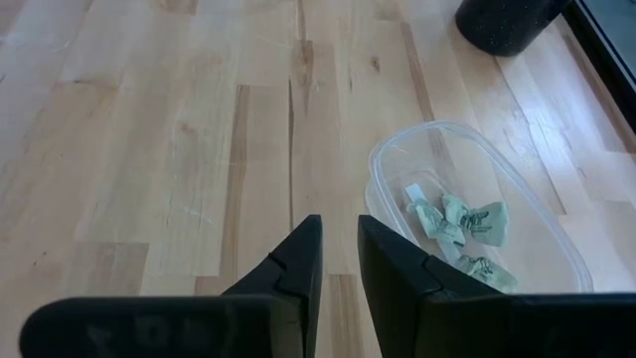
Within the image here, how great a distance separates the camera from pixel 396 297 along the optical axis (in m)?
0.072

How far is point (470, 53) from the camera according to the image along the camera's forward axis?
0.346 meters

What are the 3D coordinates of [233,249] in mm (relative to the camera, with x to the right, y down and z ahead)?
(-53, 45, 206)

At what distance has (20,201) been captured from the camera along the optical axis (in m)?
0.196

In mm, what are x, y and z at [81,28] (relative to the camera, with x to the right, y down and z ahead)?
(-195, -124, 267)

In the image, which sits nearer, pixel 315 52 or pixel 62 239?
pixel 62 239

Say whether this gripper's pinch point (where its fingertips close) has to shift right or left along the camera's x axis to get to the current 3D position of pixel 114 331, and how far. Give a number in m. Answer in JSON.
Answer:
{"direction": "left", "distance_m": 0.033}

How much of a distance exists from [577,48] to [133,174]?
19.63 inches

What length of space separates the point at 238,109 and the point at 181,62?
0.223 ft

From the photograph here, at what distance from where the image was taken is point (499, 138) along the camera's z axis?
0.294m

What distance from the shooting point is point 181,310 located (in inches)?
1.40

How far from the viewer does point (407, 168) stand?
260 mm

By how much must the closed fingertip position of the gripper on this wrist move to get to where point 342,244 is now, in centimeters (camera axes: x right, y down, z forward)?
(0.7, 2.7, 11.1)

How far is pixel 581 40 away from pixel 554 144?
19.4cm

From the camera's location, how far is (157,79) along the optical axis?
0.257 meters

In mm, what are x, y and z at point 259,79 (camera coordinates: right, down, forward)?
(-48, -84, 276)

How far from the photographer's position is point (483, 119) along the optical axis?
0.991 ft

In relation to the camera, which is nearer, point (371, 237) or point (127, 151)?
point (371, 237)

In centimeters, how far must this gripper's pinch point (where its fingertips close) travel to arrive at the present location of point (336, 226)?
11.8

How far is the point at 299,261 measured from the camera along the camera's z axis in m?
0.072

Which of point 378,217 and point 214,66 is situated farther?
point 214,66

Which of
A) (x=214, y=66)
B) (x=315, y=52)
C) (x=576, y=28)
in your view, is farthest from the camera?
(x=576, y=28)

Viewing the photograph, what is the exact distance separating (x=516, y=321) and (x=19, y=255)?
243 millimetres

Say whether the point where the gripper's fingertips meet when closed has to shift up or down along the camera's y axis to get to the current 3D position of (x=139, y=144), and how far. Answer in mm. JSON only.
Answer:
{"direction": "up", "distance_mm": 42}

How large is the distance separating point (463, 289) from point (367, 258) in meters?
0.035

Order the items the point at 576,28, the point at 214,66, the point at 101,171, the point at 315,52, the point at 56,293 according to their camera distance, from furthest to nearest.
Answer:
the point at 576,28, the point at 315,52, the point at 214,66, the point at 101,171, the point at 56,293

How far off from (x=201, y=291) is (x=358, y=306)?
96 mm
